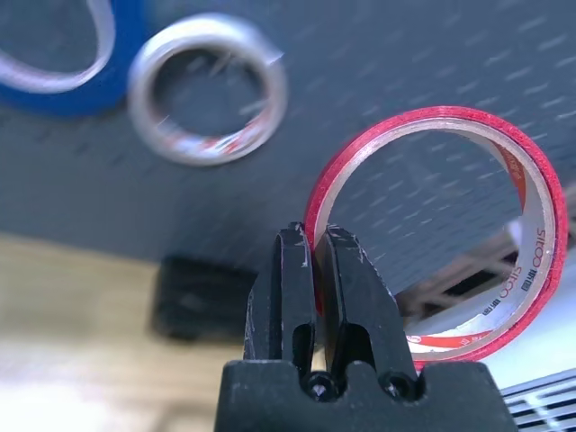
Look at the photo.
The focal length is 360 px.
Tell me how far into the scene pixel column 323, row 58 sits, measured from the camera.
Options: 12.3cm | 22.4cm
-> 22.4cm
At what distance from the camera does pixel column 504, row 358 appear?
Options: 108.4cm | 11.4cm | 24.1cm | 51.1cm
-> 51.1cm
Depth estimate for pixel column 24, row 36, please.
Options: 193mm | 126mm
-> 193mm
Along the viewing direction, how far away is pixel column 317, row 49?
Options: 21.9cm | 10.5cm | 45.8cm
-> 21.9cm
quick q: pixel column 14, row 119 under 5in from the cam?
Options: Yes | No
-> No
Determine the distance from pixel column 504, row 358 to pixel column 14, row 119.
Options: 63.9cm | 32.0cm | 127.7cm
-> 63.9cm
